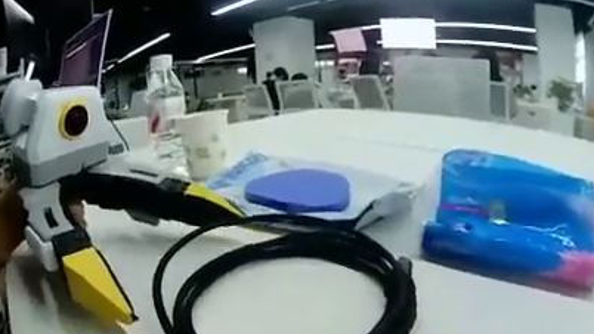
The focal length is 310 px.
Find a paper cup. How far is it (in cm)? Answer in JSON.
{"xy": [209, 151], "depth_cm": 37.8}
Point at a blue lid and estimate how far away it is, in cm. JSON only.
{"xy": [297, 191], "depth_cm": 28.4}
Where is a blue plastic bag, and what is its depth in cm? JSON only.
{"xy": [511, 234], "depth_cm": 15.8}
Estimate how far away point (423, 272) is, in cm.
17.5
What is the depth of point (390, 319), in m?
0.125
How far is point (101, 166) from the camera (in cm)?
22.0
